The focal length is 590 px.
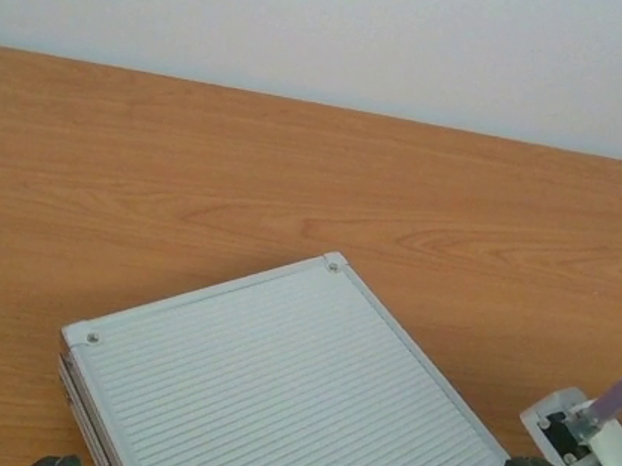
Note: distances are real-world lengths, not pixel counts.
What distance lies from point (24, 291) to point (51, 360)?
0.211 ft

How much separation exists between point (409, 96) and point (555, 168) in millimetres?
191

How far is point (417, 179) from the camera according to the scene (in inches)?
24.52

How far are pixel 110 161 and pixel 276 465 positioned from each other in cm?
34.0

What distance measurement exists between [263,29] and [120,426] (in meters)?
0.44

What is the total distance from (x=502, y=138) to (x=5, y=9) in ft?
1.84

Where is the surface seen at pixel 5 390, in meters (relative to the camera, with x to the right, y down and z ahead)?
(-0.200, 0.103, 0.368)

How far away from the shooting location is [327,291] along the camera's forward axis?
0.41 m

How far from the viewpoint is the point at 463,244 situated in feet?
1.87

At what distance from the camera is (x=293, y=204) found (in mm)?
552

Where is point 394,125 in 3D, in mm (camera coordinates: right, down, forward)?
(95, -121, 682)

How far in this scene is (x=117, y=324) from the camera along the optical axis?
1.153ft

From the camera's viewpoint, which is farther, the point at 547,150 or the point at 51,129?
the point at 547,150

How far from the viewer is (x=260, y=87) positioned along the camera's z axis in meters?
0.67

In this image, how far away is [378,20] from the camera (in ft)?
2.00

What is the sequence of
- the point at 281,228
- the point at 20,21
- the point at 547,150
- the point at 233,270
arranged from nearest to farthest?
the point at 233,270, the point at 281,228, the point at 20,21, the point at 547,150

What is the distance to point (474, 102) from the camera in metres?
0.69

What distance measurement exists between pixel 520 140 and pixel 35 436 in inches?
24.19

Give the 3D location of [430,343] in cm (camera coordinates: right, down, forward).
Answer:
(9.8, 9.1, 47.8)

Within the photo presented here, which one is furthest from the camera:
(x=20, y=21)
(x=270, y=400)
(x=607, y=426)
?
(x=20, y=21)

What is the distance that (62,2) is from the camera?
59.0cm

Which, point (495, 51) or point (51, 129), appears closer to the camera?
point (51, 129)

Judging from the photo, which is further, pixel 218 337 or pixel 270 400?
pixel 218 337
